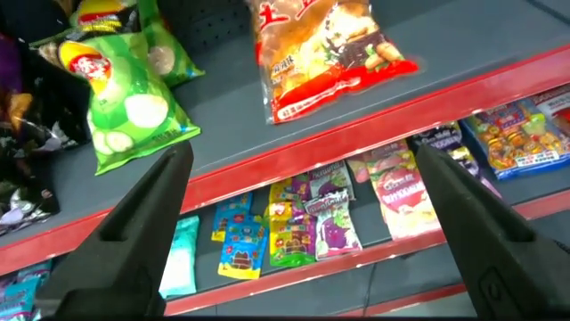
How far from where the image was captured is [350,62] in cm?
31.9

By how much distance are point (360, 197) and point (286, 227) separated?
0.188 m

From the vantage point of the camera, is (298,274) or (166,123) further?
(298,274)

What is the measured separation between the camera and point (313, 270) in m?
0.656

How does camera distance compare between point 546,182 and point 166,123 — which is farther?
point 546,182

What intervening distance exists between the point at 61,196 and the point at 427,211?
65.1 cm

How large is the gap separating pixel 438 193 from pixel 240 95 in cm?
34.2

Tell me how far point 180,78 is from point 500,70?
0.426m

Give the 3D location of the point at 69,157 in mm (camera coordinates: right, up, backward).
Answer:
(-343, 13, -472)

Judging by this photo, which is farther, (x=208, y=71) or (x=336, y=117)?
(x=208, y=71)

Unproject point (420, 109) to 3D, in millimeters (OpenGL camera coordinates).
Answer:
(146, 59, -311)

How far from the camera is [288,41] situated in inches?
13.34

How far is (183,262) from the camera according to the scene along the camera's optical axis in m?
0.740

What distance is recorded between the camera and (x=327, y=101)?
0.339 meters

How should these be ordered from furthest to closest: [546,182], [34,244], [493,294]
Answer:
[546,182] → [34,244] → [493,294]

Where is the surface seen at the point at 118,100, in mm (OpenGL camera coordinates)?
(-203, 80, -363)

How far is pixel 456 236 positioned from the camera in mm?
103

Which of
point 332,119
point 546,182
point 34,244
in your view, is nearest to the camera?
point 332,119

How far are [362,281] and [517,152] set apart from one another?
560 mm

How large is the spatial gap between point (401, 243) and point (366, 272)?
1.192 feet

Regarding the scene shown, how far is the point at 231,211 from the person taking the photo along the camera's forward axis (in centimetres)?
76.7

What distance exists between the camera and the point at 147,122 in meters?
0.377

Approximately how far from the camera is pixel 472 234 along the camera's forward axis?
9.3 cm
